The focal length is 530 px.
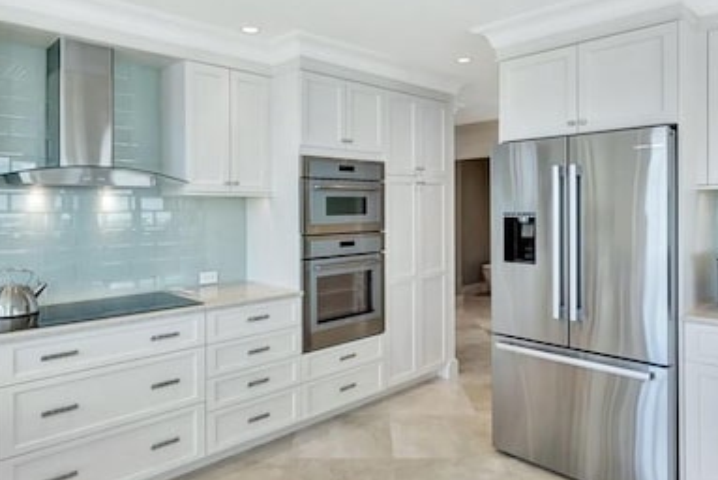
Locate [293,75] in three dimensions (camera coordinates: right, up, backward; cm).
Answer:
(-43, 107, -346)

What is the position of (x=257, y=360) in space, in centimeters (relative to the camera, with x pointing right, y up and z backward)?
(-61, -73, -325)

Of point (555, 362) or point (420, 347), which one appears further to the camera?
point (420, 347)

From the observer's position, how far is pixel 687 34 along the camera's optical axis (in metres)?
2.60

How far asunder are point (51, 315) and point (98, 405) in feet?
1.65

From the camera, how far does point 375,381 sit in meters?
4.00

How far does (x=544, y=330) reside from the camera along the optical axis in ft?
9.76

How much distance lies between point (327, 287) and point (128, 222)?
4.37ft

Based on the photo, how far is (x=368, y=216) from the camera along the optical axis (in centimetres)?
387

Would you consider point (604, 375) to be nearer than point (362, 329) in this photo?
Yes

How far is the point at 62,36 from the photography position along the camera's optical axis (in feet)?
9.01

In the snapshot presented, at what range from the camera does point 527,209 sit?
300 cm

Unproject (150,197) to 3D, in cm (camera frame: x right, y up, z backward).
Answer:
(-133, 27, -340)

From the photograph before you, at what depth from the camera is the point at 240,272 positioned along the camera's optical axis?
3.87m

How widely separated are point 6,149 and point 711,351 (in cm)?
369

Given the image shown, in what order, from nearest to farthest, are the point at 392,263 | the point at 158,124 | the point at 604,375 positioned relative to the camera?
the point at 604,375 → the point at 158,124 → the point at 392,263

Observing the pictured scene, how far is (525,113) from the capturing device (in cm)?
309

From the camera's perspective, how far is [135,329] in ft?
8.92

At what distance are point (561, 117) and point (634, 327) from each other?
1.17 meters

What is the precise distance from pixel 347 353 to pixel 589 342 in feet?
5.40

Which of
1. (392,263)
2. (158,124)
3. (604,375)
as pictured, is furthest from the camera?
(392,263)

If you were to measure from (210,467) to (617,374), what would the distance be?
2276 millimetres

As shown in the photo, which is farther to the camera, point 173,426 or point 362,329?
point 362,329
